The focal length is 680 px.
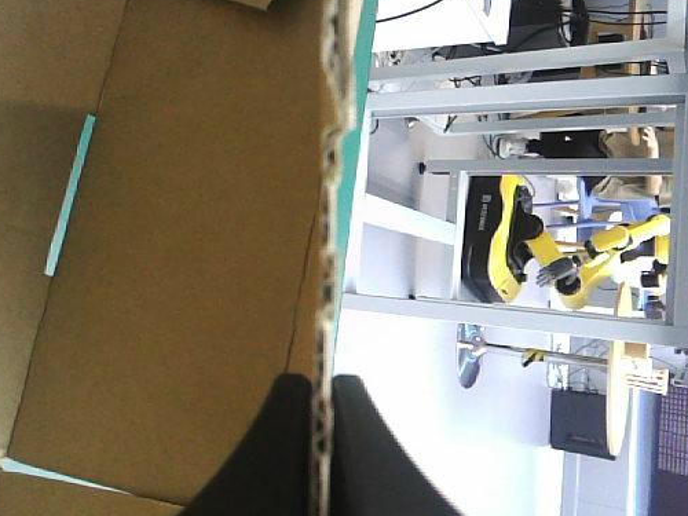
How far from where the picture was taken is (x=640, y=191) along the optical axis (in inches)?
161.21

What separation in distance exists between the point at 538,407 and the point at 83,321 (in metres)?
5.329

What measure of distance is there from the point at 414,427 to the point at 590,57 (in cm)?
192.6

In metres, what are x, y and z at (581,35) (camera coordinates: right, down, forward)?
(0.994, -0.938, 2.911)

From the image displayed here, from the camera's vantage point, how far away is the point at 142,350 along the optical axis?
26.6 centimetres

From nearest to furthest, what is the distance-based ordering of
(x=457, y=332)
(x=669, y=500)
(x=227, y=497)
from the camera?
1. (x=227, y=497)
2. (x=457, y=332)
3. (x=669, y=500)

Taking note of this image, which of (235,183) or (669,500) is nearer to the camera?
(235,183)

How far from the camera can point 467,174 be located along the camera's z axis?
3457 mm

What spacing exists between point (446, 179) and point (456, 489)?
1699 mm

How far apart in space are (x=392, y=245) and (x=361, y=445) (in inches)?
113.10

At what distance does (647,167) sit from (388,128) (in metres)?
1.228

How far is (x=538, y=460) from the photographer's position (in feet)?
17.224

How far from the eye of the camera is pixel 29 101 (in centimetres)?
27.5

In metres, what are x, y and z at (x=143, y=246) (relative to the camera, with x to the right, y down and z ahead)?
(-0.082, -0.005, 0.275)

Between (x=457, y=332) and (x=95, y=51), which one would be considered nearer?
(x=95, y=51)

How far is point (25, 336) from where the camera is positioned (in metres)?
0.282

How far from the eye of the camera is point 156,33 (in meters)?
0.290

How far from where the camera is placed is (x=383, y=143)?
284.0cm

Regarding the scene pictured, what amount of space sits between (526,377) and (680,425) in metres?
1.246

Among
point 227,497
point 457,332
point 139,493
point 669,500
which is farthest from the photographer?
point 669,500

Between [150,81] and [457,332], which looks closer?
[150,81]

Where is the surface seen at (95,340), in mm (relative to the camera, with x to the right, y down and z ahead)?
(-102, 34, 276)

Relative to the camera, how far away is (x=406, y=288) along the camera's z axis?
311.6 centimetres
